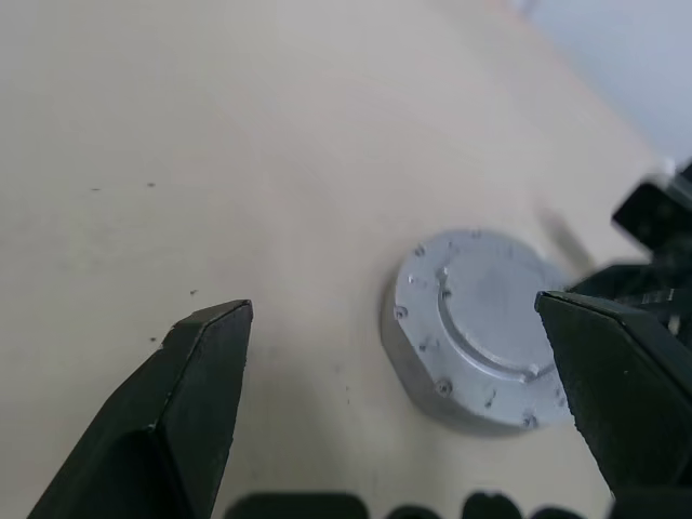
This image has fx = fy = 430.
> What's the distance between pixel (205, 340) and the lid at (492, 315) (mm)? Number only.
135
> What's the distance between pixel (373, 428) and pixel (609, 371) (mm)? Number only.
96
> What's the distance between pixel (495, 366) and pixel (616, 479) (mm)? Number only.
95
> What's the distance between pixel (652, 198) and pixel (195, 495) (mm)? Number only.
259
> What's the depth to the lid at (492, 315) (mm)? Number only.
179
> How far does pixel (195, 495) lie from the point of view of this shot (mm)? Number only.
65
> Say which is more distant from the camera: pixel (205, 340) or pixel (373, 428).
pixel (373, 428)
